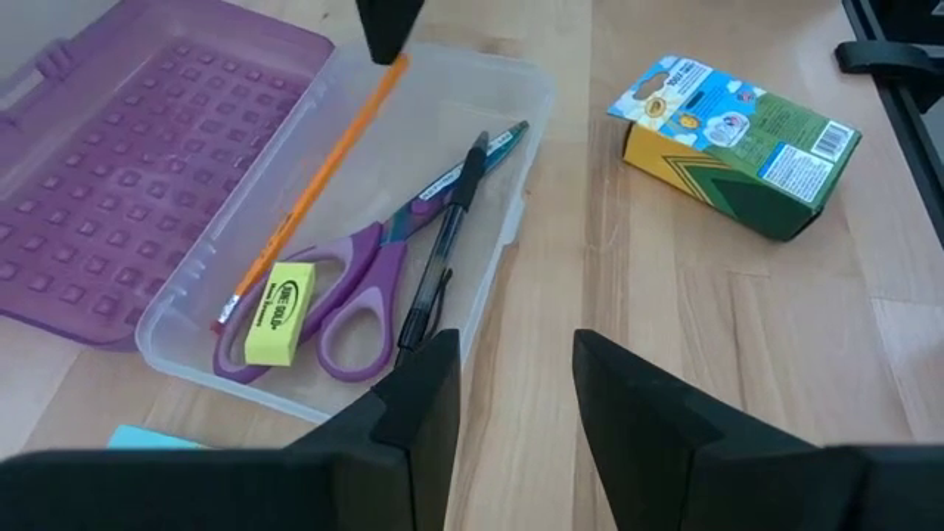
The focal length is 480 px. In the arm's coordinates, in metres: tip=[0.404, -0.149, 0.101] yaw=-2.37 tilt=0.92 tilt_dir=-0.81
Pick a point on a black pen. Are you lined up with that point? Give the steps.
Black pen: at (438, 266)
Spot straight below the gripper: (496, 452)
Offset right in the image ≈ -0.027 m
Offset up in the image ≈ 0.084 m
Image right, in the arm's axes = (cos(yaw), sin(yaw)) = (cos(-2.37), sin(-2.37)) = (-0.717, -0.697)
Image up, in the arm's axes = (-sin(yaw), cos(yaw)) = (0.697, -0.717)
Move = offset right · image right + offset up · image up = -0.027 · (-0.717, -0.697) + 0.084 · (0.697, -0.717) = (0.078, -0.041) m
Target = tip + move = (0.404, -0.149) + (0.078, -0.041) = (0.482, -0.190) m
Distance to move = √(0.078² + (-0.041)²) = 0.088 m
Lined up (within 0.02 m)? 0.088 ≥ 0.02, so no
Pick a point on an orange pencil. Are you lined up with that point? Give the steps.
Orange pencil: at (317, 170)
Spot straight below the gripper: (496, 452)
Offset right in the image ≈ -0.099 m
Offset up in the image ≈ 0.151 m
Image right, in the arm's axes = (cos(yaw), sin(yaw)) = (cos(-2.37), sin(-2.37)) = (-0.717, -0.697)
Image up, in the arm's axes = (-sin(yaw), cos(yaw)) = (0.697, -0.717)
Move = offset right · image right + offset up · image up = -0.099 · (-0.717, -0.697) + 0.151 · (0.697, -0.717) = (0.176, -0.039) m
Target = tip + move = (0.404, -0.149) + (0.176, -0.039) = (0.580, -0.188) m
Distance to move = √(0.176² + (-0.039)²) = 0.180 m
Lined up (within 0.02 m)? 0.180 ≥ 0.02, so no
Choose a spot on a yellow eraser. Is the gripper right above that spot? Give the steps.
Yellow eraser: at (278, 311)
Spot straight below the gripper: (496, 452)
Offset right in the image ≈ -0.095 m
Offset up in the image ≈ 0.052 m
Image right, in the arm's axes = (cos(yaw), sin(yaw)) = (cos(-2.37), sin(-2.37)) = (-0.717, -0.697)
Image up, in the arm's axes = (-sin(yaw), cos(yaw)) = (0.697, -0.717)
Move = offset right · image right + offset up · image up = -0.095 · (-0.717, -0.697) + 0.052 · (0.697, -0.717) = (0.104, 0.029) m
Target = tip + move = (0.404, -0.149) + (0.104, 0.029) = (0.508, -0.120) m
Distance to move = √(0.104² + 0.029²) = 0.108 m
Lined up (within 0.02 m)? 0.108 ≥ 0.02, so no
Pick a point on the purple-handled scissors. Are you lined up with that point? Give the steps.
Purple-handled scissors: at (347, 288)
Spot straight below the gripper: (496, 452)
Offset right in the image ≈ -0.070 m
Offset up in the image ≈ 0.070 m
Image right, in the arm's axes = (cos(yaw), sin(yaw)) = (cos(-2.37), sin(-2.37)) = (-0.717, -0.697)
Image up, in the arm's axes = (-sin(yaw), cos(yaw)) = (0.697, -0.717)
Move = offset right · image right + offset up · image up = -0.070 · (-0.717, -0.697) + 0.070 · (0.697, -0.717) = (0.099, -0.001) m
Target = tip + move = (0.404, -0.149) + (0.099, -0.001) = (0.503, -0.150) m
Distance to move = √(0.099² + (-0.001)²) = 0.099 m
Lined up (within 0.02 m)? 0.099 ≥ 0.02, so no
